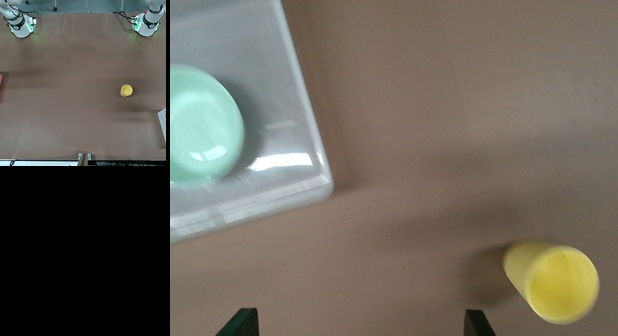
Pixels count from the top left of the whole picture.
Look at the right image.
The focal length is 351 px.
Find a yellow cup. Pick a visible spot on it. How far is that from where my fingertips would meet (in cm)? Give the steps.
Where the fingertips would meet: pixel (361, 330), depth ~ 16.4 cm
Yellow cup: pixel (552, 280), depth ~ 40.8 cm
Ahead = object depth - fingertip depth = 40.8 - 16.4 = 24.4 cm
Right of the fingertips ~ 20.9 cm
Down from the fingertips ~ 3.4 cm
Total distance = sqrt(ahead**2 + right**2 + down**2) = sqrt(24.4**2 + 20.9**2 + 3.4**2) = 32.3 cm
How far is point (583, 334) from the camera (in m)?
0.446
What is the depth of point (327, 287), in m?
0.423
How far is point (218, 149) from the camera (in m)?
0.398
